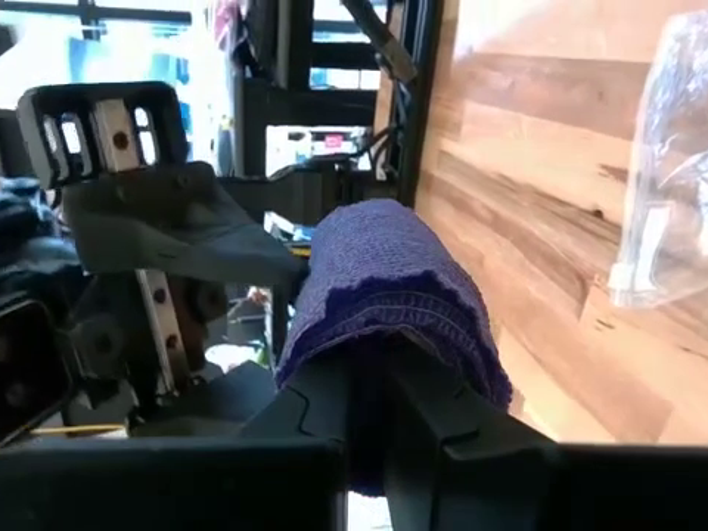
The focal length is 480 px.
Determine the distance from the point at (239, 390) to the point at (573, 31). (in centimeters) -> 34
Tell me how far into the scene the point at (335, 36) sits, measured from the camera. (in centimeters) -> 96
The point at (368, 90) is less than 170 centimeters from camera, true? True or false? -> true
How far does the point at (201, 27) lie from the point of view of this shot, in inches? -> 39
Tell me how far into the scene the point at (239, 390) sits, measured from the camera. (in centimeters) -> 19
